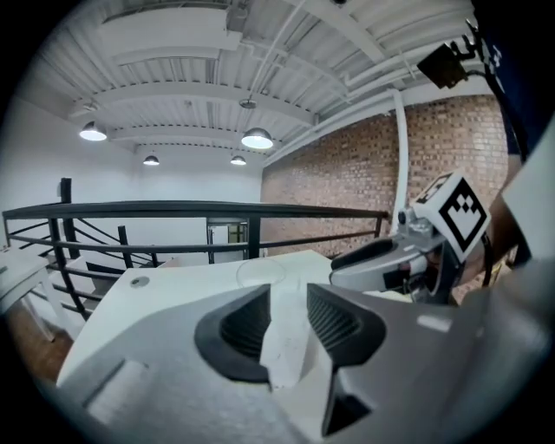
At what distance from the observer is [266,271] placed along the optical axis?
44.8 cm

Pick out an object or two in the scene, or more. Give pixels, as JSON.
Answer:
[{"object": "power strip", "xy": [282, 348]}]

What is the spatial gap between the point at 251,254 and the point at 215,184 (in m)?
5.050

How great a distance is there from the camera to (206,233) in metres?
4.830

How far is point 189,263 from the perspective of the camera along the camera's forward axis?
12.442 ft

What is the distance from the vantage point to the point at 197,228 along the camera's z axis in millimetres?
4539

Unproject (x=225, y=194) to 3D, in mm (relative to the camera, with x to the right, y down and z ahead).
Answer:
(-2317, -1032, 5008)

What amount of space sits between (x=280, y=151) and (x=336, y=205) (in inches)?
105.35

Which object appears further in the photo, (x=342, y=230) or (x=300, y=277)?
(x=342, y=230)

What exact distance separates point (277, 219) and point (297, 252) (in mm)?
3572

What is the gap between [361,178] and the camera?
168.8cm

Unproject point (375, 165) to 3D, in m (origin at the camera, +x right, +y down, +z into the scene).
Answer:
(1.263, -0.740, 1.464)

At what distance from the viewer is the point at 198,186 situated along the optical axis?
448.7 centimetres

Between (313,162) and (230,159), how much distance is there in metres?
3.822

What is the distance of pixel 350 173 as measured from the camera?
184.7 centimetres

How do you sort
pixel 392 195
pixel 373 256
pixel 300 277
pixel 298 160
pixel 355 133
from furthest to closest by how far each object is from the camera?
pixel 298 160
pixel 355 133
pixel 392 195
pixel 300 277
pixel 373 256

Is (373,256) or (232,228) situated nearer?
(373,256)

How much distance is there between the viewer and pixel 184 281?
0.320 metres
